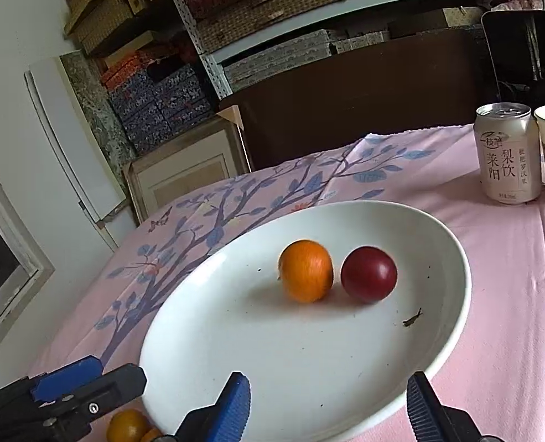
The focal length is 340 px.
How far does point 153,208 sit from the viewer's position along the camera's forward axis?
4.849ft

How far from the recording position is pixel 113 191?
1.494 meters

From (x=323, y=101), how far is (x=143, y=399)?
3.447 ft

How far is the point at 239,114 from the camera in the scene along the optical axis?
121.2 cm

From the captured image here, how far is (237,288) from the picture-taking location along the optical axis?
0.325 metres

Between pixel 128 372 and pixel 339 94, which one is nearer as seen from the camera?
pixel 128 372

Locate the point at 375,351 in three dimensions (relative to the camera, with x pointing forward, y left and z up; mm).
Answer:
(193, -64, -80)

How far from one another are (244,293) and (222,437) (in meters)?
0.236

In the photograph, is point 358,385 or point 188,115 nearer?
point 358,385

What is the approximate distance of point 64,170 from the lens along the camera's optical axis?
50.57 inches

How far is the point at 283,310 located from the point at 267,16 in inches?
41.53

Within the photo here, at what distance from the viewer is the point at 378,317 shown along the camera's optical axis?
0.715ft

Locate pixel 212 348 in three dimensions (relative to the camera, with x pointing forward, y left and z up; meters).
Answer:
(0.266, 0.052, -0.103)

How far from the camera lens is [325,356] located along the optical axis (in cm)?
21.0

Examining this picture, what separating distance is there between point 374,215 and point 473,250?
94 mm

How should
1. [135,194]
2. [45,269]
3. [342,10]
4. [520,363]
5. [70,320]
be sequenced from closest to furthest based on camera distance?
[520,363] → [70,320] → [342,10] → [45,269] → [135,194]

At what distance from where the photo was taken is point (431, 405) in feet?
0.253

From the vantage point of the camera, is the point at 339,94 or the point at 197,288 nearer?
the point at 197,288

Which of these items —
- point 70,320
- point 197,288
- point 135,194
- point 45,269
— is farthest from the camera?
point 135,194

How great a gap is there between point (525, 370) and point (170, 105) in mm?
1517

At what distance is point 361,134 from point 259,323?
3.072 ft

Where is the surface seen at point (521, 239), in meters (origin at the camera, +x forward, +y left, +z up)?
(0.223, -0.199, -0.006)

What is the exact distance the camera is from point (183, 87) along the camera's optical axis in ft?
4.376
